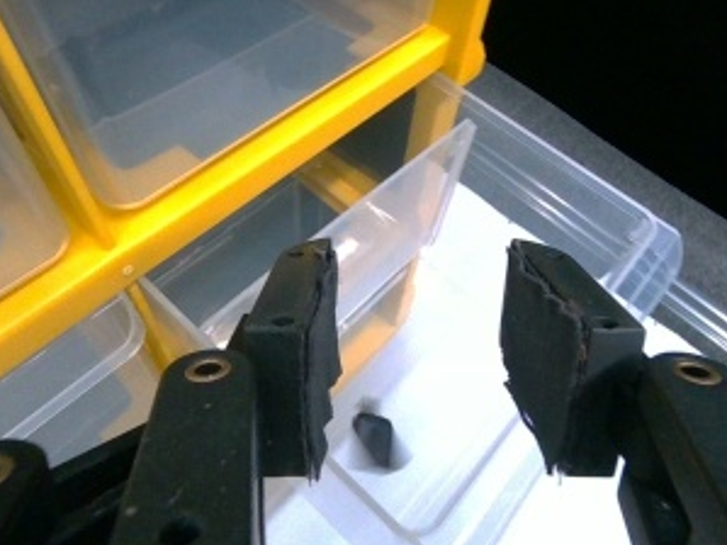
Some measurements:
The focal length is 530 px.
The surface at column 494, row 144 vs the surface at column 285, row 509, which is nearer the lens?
the surface at column 494, row 144
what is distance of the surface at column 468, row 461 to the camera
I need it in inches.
12.0 inches
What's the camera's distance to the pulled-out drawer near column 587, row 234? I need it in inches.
6.9 inches
